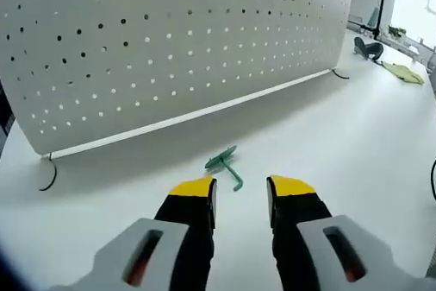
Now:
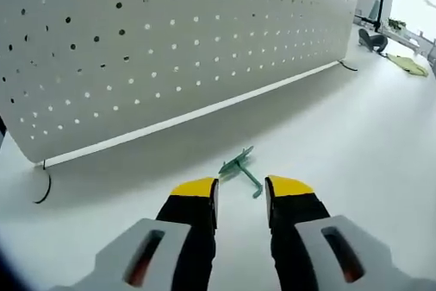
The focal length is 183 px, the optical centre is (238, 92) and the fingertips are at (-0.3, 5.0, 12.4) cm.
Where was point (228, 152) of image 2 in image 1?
[216, 150]
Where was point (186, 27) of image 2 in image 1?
[181, 39]
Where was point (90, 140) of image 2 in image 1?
[95, 136]
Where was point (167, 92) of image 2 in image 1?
[164, 96]
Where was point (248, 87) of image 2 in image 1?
[238, 93]
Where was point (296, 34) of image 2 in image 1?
[285, 44]
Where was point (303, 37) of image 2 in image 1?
[292, 47]
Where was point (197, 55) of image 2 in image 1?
[191, 64]
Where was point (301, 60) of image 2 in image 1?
[289, 68]
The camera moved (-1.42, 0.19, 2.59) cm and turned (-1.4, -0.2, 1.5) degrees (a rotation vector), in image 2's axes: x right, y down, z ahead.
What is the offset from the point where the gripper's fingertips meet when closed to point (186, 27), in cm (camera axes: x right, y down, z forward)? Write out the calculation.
In image 1: (181, 39)
Lens distortion: small
Corrected for the turn = (181, 39) rotated by (1.4, 0.2, -1.5) degrees = (180, 36)
Disparity in y = 36 - 27 = 9 px, too small to triangulate
Estimated depth ≈ 17.4 cm
Right of the camera ≈ -5.3 cm
Down from the camera ≈ -6.7 cm
Offset = (right, down, depth) - fingertips = (-5.3, -6.7, 17.4) - (-0.3, 5.0, 12.4) = (-5.0, -11.7, 5.0) cm
Is that point where the fingertips would close? no
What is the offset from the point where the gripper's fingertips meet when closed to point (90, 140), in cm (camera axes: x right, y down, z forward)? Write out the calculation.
In image 1: (95, 136)
Lens distortion: too large to triangulate
Estimated depth ≈ 15.7 cm
Right of the camera ≈ -17.4 cm
Down from the camera ≈ 5.6 cm
Offset = (right, down, depth) - fingertips = (-17.4, 5.6, 15.7) - (-0.3, 5.0, 12.4) = (-17.1, 0.6, 3.3) cm
Is that point where the fingertips would close? no
